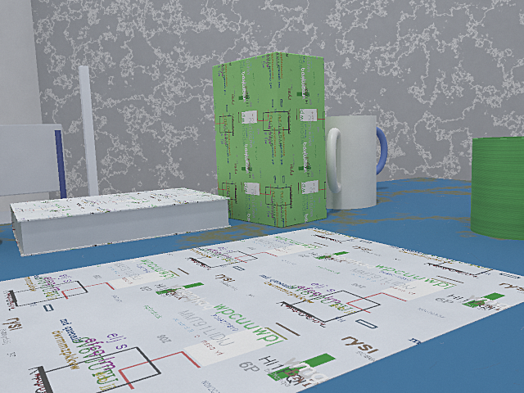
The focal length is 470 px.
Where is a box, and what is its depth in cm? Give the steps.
Pixel: (271, 138)
Opposite edges: (267, 53), (271, 225)
Size in pixels = √((271 - 267)² + (225 - 53)²) = 172 px
Real size ≈ 15.5 cm
Depth = focal length · real size / size in pixels = 470 · 15.5 / 172 = 42.4 cm
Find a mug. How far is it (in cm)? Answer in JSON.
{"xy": [350, 161], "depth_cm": 51.7}
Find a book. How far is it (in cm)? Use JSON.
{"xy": [114, 219], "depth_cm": 39.0}
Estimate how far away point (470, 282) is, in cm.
26.1
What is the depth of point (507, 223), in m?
0.358
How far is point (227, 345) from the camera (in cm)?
19.3
